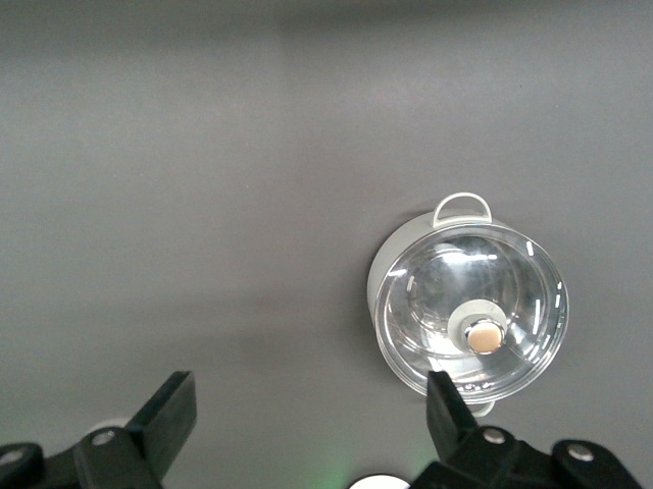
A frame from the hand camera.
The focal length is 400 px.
Out of point column 105, row 357 and point column 459, row 131, which one is the farther away? point column 105, row 357
If I'm looking through this camera, how far away is point column 603, row 322? ~622 millimetres
At what distance from the camera does point column 393, row 414 appear? ~670 millimetres
